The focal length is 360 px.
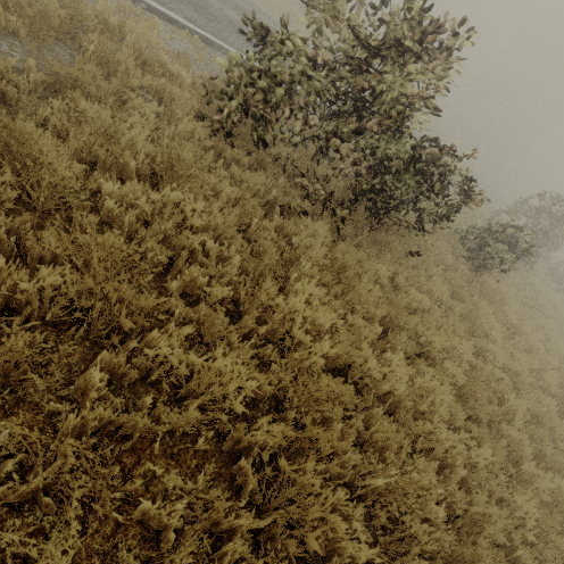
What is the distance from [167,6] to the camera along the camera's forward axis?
28.1 feet

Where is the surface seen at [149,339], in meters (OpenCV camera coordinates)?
(-1.09, 0.49, 3.08)

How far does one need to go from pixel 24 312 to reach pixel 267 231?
140 inches

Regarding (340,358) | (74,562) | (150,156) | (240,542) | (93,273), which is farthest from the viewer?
(150,156)

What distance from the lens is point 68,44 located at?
5.46 meters

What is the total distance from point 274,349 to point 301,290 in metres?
0.78

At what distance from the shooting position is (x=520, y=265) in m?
18.0

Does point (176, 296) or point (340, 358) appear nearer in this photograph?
point (176, 296)

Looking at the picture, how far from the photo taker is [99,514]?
2.06 metres

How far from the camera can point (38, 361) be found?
2500 mm

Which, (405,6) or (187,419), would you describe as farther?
(405,6)

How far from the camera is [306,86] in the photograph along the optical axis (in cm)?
513

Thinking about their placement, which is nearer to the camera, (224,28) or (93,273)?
(93,273)

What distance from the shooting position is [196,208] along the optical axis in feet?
13.9

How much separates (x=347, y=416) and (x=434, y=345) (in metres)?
2.33

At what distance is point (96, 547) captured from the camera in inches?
88.2

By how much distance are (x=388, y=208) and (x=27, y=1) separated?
5.87 meters

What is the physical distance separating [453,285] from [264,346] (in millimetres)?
6438

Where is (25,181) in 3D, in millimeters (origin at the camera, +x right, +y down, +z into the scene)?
(-2272, -878, 3508)

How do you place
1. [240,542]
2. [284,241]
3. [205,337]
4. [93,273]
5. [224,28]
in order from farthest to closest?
[224,28]
[284,241]
[205,337]
[93,273]
[240,542]

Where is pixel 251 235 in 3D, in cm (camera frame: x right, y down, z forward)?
(-42, -64, 538)

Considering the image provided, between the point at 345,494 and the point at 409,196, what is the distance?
540 centimetres
